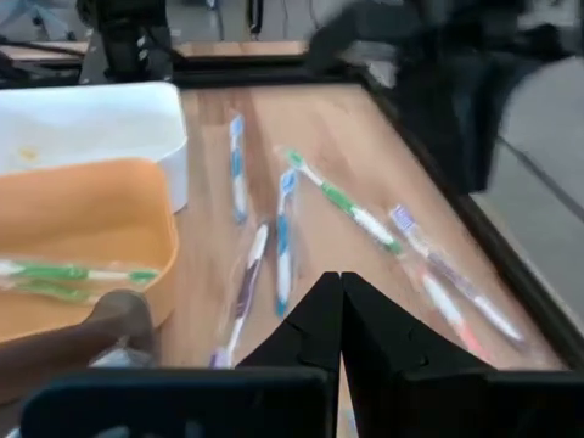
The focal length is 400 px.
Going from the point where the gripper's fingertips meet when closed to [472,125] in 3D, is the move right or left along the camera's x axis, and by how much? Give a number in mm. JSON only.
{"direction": "right", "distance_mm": 88}

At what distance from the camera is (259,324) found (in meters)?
0.333

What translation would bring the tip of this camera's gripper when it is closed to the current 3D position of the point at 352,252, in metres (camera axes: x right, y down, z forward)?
(0.047, 0.015, 0.288)

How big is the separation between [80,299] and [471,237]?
0.384m

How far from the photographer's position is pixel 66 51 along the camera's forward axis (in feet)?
2.093

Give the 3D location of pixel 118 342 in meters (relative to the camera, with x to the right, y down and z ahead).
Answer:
(-0.122, 0.087, 0.281)

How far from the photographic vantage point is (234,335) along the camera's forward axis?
32.2 centimetres

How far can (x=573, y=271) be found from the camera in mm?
1567

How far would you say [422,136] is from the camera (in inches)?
9.31

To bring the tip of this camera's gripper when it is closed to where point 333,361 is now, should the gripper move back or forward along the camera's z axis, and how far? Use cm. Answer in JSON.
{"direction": "back", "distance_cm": 4.8}

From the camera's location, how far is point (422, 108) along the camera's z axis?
0.228m

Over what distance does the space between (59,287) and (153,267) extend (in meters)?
0.077

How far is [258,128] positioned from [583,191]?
207.6 cm

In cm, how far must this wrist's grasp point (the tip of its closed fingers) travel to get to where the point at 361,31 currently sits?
11.7

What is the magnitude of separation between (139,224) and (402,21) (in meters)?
0.301

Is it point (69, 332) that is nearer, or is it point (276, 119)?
point (69, 332)

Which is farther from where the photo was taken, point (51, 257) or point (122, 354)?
point (51, 257)

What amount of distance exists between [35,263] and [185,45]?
0.500 m

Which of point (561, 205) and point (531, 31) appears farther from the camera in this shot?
point (561, 205)

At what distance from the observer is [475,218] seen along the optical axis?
426mm

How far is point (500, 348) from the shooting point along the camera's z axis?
1.089 ft

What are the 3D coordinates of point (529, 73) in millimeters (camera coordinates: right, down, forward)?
(137, -84, 222)

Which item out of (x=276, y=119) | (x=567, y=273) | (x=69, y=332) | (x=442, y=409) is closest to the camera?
(x=442, y=409)

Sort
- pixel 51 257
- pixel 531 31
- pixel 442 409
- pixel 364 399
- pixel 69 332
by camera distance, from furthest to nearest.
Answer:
1. pixel 51 257
2. pixel 69 332
3. pixel 531 31
4. pixel 364 399
5. pixel 442 409

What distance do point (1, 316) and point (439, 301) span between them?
36.9 cm

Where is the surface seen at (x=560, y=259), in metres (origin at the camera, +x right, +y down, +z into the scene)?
(1.118, 0.170, 1.604)

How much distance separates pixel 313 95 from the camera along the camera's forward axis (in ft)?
2.022
